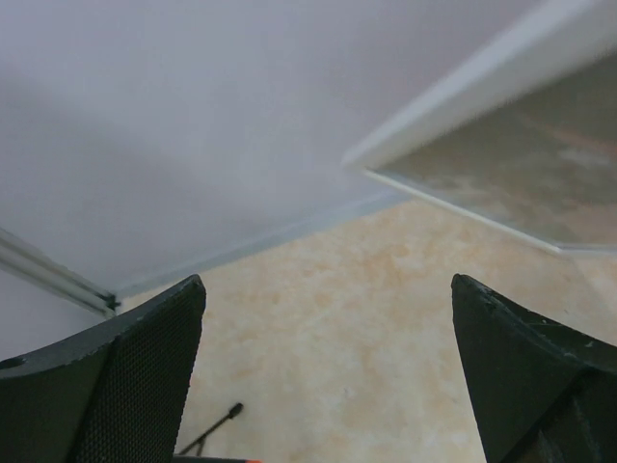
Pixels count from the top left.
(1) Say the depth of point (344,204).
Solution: 68.2cm.
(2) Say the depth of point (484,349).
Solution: 11.2cm.
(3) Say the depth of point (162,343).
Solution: 11.1cm.
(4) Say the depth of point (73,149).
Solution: 49.2cm.
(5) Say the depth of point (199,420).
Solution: 58.0cm.
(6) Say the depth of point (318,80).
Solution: 48.7cm.
